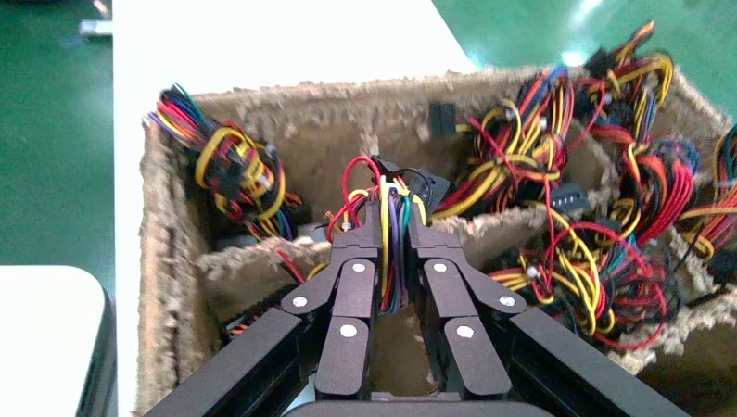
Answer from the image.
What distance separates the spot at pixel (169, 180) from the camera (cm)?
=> 16.8 cm, roughly.
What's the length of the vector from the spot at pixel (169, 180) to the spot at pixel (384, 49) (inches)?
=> About 20.6 in apart.
